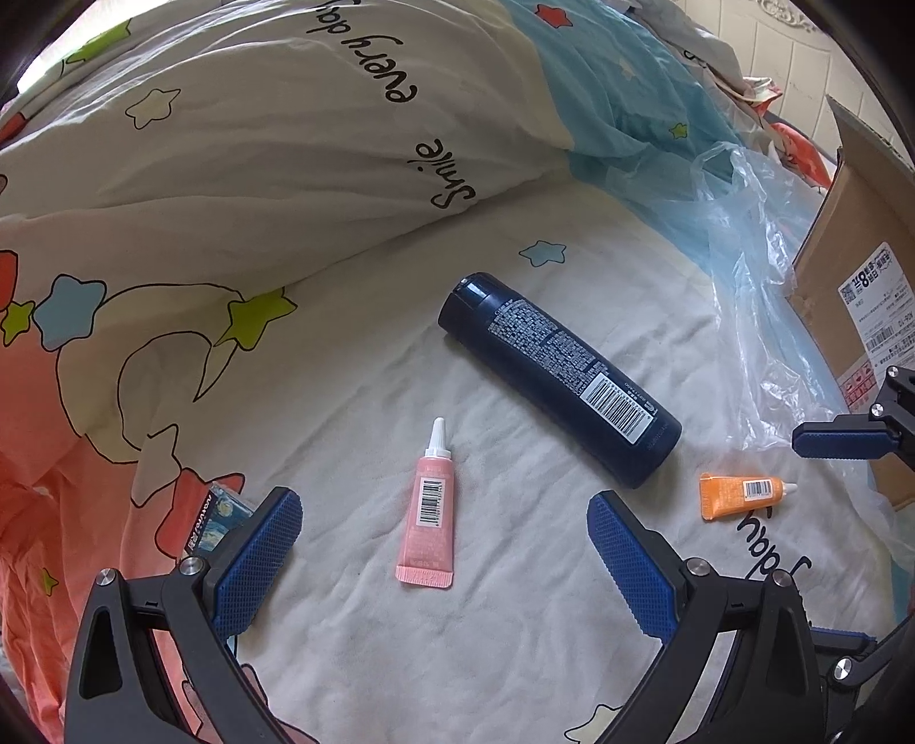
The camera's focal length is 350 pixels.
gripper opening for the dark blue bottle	3.8 centimeters.
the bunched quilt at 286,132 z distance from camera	14.2 centimeters.
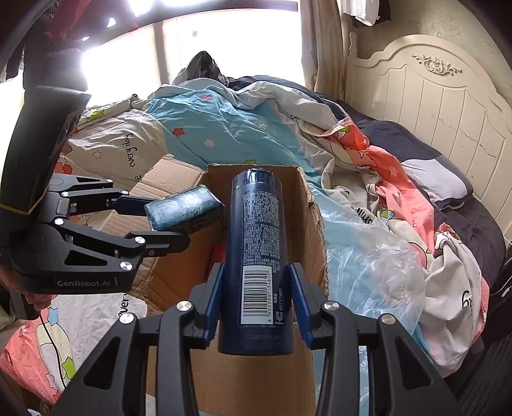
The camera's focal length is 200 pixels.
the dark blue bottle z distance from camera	11.2 centimeters.
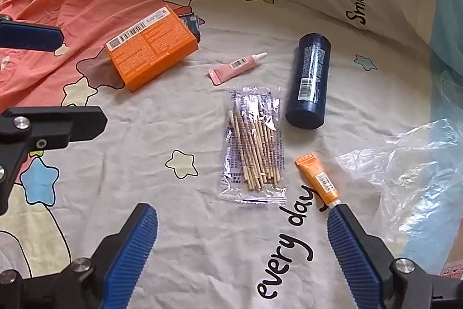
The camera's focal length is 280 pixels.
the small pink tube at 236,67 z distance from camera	32.7 centimeters.
